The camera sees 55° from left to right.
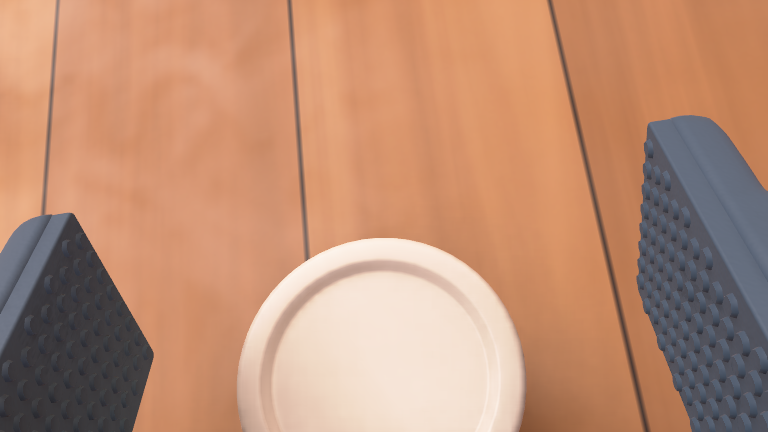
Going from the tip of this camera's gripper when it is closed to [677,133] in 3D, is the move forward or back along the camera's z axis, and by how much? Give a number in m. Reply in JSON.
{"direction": "back", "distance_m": 0.021}

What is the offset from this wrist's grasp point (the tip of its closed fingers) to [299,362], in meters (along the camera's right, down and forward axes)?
(-0.014, 0.023, 0.014)

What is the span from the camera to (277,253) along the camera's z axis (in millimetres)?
206

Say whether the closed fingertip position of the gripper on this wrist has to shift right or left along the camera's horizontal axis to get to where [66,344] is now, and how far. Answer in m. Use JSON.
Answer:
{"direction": "left", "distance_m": 0.048}

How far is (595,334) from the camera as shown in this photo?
18.6 cm

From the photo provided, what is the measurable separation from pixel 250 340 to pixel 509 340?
0.05m

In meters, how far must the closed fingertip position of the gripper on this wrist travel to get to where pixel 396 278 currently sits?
0.02

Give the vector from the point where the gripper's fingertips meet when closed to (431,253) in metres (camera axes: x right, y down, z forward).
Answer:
(0.012, 0.001, 0.016)

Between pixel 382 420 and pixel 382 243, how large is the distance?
1.37 inches

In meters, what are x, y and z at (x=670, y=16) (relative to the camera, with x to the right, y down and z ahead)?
(0.084, -0.058, 0.214)

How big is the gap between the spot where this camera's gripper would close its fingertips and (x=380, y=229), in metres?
0.07

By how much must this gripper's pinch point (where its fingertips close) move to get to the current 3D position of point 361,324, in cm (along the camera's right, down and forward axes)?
(-0.2, 1.5, 1.5)

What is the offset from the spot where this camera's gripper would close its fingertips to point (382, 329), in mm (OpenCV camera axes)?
(2, 16, 14)

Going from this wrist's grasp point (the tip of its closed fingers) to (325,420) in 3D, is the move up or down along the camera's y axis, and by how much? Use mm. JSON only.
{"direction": "down", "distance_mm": 33}

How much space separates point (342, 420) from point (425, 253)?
1.43 inches

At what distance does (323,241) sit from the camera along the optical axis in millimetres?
206

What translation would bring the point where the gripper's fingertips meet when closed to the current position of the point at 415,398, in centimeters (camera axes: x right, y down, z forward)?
(0.8, 2.8, 0.9)

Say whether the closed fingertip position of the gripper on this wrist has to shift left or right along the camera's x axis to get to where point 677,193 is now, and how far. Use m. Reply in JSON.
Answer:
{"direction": "right", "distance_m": 0.044}

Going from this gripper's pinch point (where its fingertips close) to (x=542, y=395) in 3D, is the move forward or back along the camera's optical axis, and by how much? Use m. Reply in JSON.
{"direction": "forward", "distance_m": 0.052}

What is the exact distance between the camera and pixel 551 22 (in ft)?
0.72
